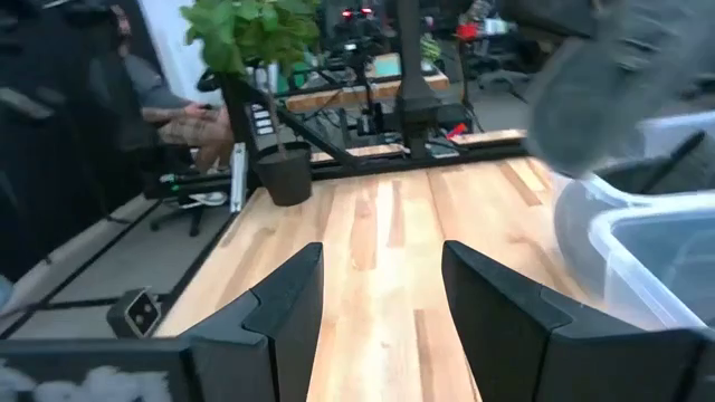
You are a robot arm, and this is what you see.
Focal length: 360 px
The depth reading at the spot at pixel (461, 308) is 0.092 m.
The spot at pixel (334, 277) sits 0.489 m from the camera.
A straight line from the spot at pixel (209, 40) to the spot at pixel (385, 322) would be 0.465 m long.
